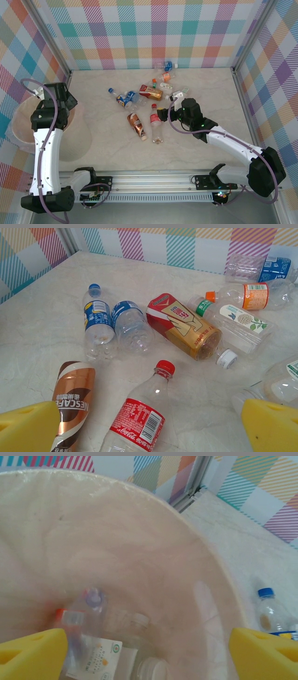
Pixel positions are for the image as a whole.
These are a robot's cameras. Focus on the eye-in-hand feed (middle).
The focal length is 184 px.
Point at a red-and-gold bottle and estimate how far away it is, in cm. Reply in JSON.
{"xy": [184, 323], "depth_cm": 30.8}
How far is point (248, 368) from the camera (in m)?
0.31
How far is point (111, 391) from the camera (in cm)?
32.0
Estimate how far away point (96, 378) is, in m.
0.34
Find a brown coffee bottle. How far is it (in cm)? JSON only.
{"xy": [72, 398], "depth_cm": 26.1}
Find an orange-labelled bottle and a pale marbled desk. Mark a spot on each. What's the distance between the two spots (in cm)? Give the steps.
Orange-labelled bottle: at (254, 295), depth: about 34.5 cm
Pale marbled desk: at (42, 321), depth: about 47.2 cm
Gap across the image: about 47.7 cm
Depth gap = 47.2 - 34.5 = 12.7 cm
Total distance = sqrt(gap across the image^2 + depth gap^2) = sqrt(47.7^2 + 12.7^2) = 49.4 cm
